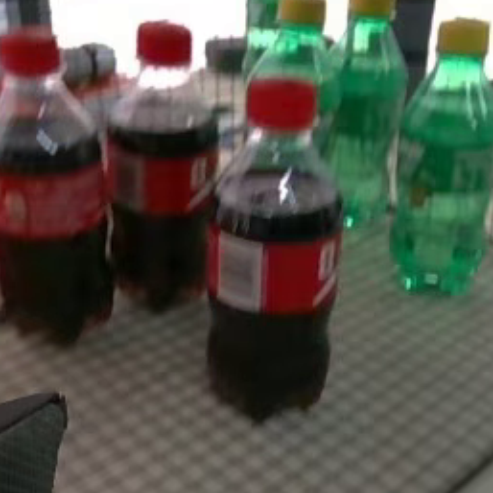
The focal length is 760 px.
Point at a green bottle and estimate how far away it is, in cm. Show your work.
Location: (449, 154)
Edges: (434, 291), (464, 20)
Apparent span = sqrt((464 - 434)^2 + (291 - 20)^2) = 273 px
True span: about 15.7 cm
Depth = focal length * true span / apparent span = 760 * 15.7 / 273 = 43.7 cm
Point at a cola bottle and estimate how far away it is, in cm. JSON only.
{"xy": [275, 234], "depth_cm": 31.6}
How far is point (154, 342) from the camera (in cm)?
42.3
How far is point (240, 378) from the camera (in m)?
0.357
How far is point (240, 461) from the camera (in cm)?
34.9
